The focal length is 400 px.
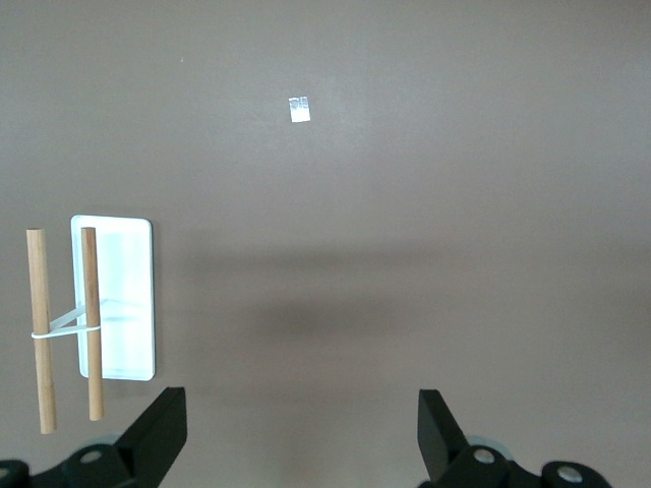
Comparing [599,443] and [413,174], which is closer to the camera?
[413,174]

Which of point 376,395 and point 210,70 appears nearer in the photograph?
point 210,70

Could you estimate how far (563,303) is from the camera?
0.582m

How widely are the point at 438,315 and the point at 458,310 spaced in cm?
2.9

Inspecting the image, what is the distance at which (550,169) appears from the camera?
1.788ft

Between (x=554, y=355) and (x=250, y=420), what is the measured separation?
1.567 ft

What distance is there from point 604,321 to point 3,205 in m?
0.883

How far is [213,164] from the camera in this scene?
53.6 centimetres

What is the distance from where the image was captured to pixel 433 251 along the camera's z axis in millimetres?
564

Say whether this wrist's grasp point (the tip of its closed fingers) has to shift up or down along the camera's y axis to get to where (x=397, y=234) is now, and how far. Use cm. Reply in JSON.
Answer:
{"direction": "up", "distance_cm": 8.2}

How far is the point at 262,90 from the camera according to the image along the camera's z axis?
52.0 centimetres

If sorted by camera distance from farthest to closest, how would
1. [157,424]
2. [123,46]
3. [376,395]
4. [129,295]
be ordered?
[376,395] > [129,295] > [123,46] > [157,424]

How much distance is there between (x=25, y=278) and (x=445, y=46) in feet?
2.177

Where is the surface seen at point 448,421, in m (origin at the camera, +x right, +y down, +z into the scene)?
(0.038, 0.055, 0.123)

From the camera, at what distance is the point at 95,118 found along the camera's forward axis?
52.3 centimetres

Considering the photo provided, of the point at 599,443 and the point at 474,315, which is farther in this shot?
the point at 599,443

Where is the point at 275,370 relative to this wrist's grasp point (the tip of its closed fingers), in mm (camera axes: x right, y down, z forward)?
(-70, 122, 429)

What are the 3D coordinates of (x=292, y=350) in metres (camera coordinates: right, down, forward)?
(-0.054, 0.152, 0.588)

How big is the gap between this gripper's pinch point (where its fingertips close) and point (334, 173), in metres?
0.412

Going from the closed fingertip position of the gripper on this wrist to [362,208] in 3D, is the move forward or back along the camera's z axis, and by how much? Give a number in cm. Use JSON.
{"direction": "forward", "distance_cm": 38.7}

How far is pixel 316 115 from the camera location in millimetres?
527

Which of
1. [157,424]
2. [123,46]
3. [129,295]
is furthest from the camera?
[129,295]

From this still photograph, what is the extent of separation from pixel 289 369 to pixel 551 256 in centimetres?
42.0

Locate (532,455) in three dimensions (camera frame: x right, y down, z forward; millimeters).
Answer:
(328, 334, 628)

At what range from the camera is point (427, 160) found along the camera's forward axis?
0.540 m

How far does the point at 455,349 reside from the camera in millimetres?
592

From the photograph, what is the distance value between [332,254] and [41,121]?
0.430 metres
